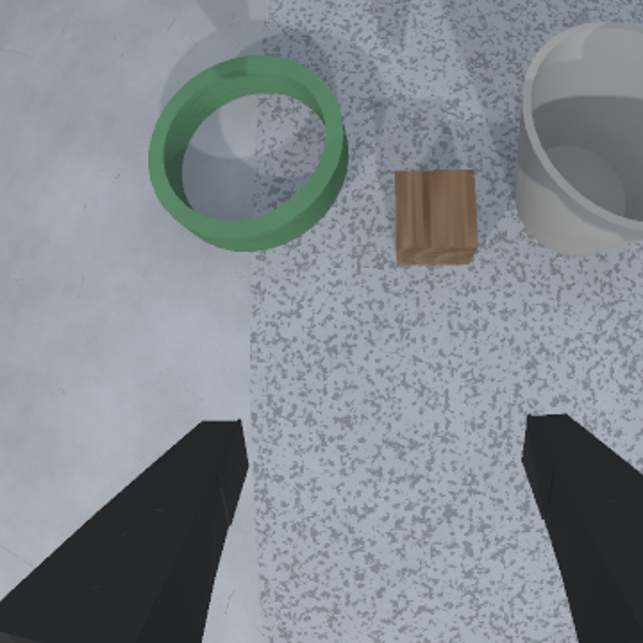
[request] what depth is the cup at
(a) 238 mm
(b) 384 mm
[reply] a
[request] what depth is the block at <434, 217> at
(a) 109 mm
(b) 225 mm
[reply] b
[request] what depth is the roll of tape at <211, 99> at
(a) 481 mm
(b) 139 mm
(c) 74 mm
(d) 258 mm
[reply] d
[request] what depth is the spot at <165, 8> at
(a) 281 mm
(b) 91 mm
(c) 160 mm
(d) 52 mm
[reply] a
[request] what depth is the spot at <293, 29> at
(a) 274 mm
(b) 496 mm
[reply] a
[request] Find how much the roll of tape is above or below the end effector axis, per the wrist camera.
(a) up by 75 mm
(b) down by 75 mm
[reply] a
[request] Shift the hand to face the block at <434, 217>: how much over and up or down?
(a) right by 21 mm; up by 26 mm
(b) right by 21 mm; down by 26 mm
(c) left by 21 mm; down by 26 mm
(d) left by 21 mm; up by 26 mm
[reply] a
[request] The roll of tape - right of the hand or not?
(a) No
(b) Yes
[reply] a
